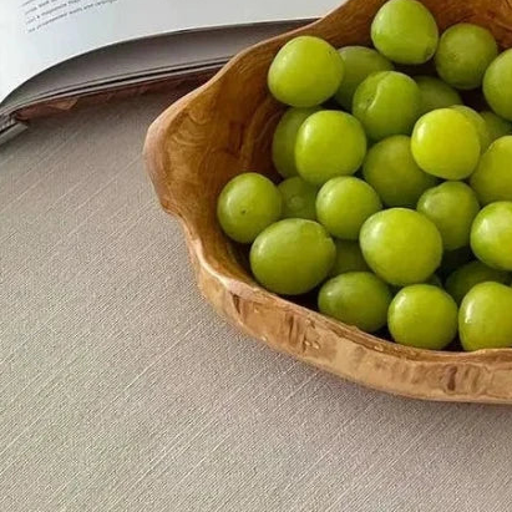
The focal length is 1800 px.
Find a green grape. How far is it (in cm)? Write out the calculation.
Position in the image: (292, 256)
Opposite edges: (252, 268), (334, 244)
Apparent span = √((334 − 252)² + (268 − 244)²) = 85 px
Actual span ≈ 2.9 cm
Depth = focal length × actual span / apparent span = 1800 × 2.9 / 85 = 61.4 cm
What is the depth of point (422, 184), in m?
0.635
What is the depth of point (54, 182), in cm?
71.0
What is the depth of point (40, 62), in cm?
71.4
